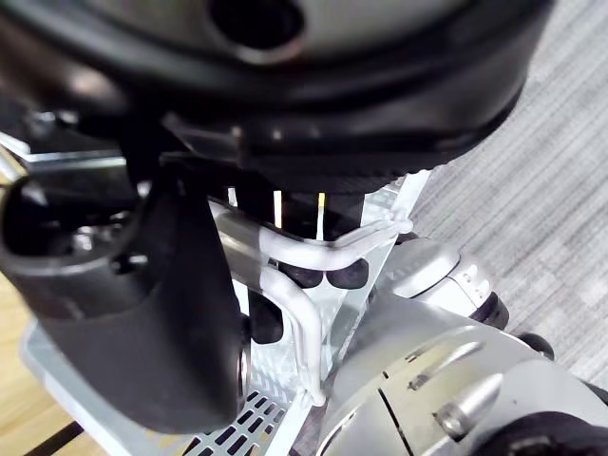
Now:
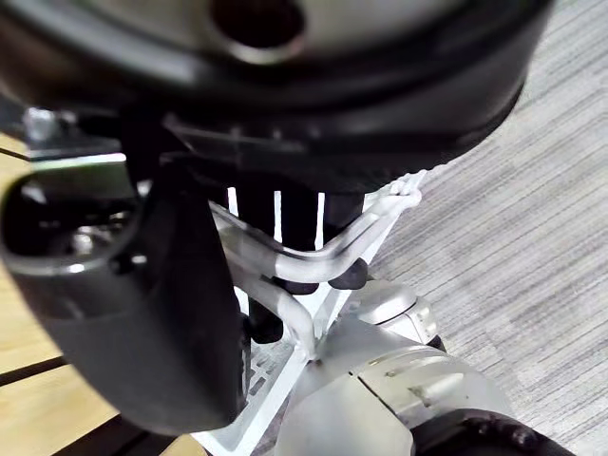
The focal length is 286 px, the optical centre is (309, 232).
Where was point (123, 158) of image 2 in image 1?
moved
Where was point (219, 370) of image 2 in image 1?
on the gripper
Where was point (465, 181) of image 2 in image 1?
hidden
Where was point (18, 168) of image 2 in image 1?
hidden
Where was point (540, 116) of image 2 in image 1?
[554, 20]
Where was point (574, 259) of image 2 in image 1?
out of view
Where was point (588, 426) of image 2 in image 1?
out of view
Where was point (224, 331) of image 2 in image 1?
on the gripper
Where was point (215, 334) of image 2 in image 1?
on the gripper
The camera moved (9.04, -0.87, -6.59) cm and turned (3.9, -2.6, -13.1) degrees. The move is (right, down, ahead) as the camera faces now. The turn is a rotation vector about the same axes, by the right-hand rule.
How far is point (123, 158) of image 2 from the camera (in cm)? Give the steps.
Same point in image 1: it moved, so can't triangulate
Depth by eye: about 4.5 cm
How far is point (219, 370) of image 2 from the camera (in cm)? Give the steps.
Same point in image 1: it moves with the camera, so can't triangulate
Depth by eye: about 6.3 cm
